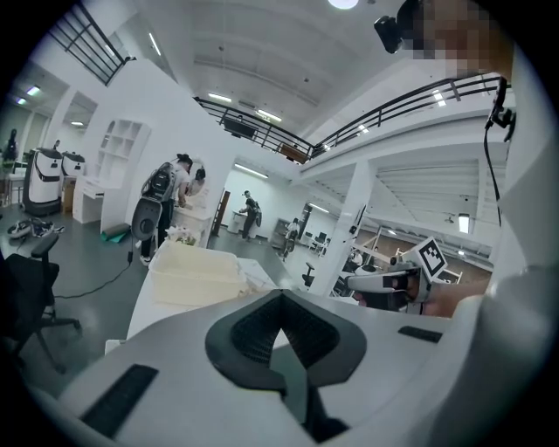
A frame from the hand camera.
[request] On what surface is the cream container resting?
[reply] The cream container is resting on a white table.
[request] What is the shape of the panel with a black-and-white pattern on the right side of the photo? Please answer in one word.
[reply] Square
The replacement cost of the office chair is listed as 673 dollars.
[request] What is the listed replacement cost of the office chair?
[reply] The listed replacement cost of the office chair is 673 dollars.
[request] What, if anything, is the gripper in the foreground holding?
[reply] Nothing
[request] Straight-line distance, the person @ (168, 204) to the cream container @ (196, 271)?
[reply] About 1.23 metres, straight-line.
